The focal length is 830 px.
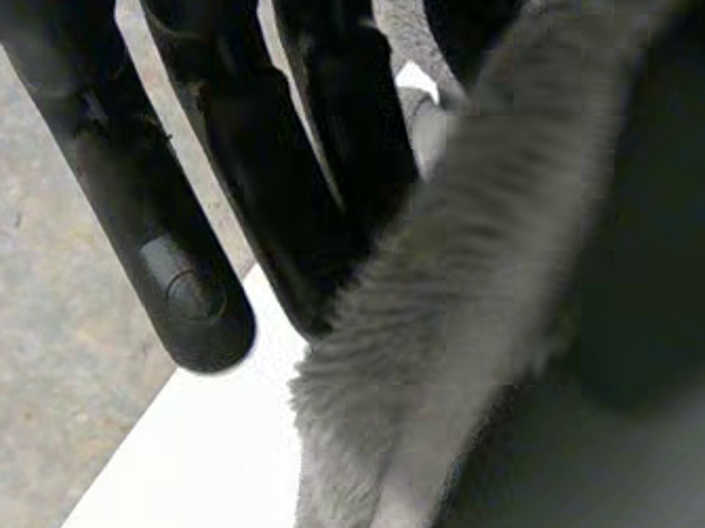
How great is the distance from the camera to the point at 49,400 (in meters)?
0.63

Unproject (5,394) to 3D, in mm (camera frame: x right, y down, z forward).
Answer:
(-249, 96, 618)

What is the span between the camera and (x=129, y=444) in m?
0.62

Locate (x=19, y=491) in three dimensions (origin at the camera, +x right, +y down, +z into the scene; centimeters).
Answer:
(-24.5, 16.9, 62.4)

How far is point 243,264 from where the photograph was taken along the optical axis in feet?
2.16

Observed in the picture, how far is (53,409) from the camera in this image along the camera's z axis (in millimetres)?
628

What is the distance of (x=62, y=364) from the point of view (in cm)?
62.8

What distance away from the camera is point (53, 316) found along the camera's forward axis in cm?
62.5

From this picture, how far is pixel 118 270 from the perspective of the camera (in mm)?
635

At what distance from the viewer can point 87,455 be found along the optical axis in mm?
635

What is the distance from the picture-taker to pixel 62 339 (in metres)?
0.63
